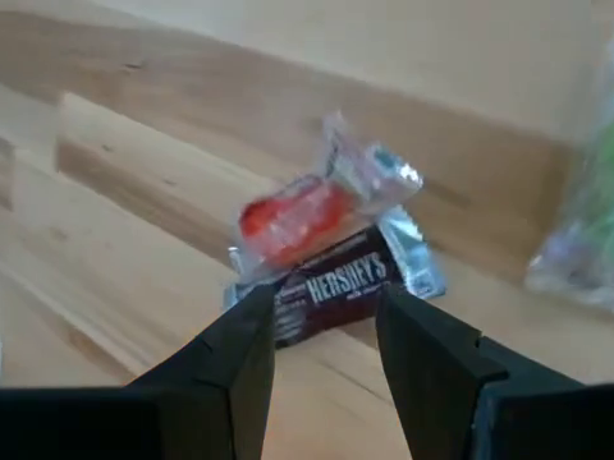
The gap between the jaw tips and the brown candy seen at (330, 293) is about 3.7 centimeters.
